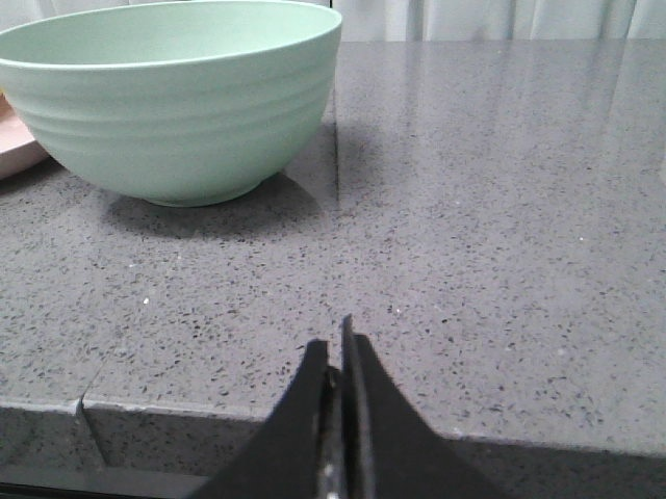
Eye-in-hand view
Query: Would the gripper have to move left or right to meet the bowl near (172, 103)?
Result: Left
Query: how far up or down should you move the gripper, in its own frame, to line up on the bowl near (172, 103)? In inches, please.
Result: Up by 1.8 in
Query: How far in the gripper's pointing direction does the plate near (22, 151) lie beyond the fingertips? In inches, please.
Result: 8.8 in
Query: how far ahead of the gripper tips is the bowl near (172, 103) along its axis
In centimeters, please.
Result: 13.8 cm
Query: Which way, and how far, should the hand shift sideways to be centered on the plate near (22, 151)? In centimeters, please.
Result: Left by 19.8 cm
